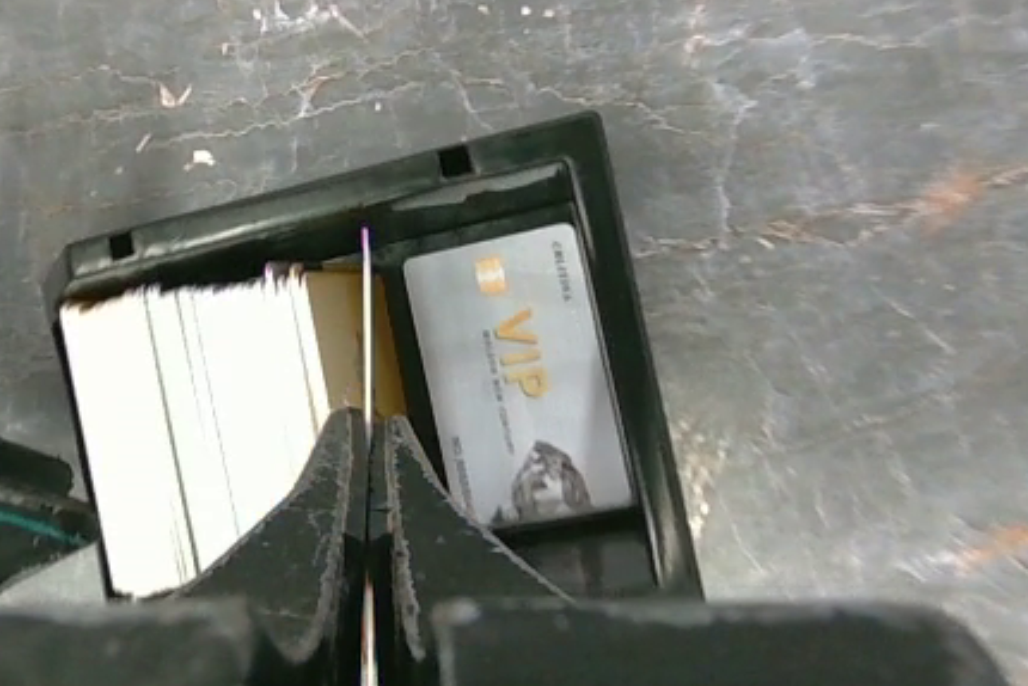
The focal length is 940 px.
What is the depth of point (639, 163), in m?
0.287
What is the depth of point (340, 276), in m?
0.271
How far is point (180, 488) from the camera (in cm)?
26.5
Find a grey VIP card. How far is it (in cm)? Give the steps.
Pixel: (505, 319)
Edges: (488, 241), (547, 519)
Apparent span = √((547 - 488)² + (519 - 241)²) = 284 px
Physical span ≈ 8.7 cm
Depth = focal length × physical span / apparent span = 940 × 8.7 / 284 = 28.8 cm
